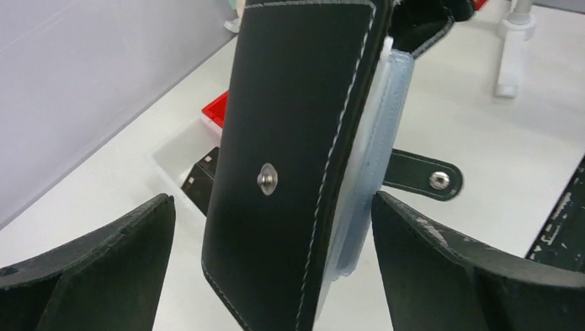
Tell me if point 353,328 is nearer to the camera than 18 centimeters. No.
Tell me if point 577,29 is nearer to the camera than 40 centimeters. No.
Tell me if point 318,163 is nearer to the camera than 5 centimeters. No.
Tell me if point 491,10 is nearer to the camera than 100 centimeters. Yes.
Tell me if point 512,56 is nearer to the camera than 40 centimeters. No.
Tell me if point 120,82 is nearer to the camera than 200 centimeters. Yes.
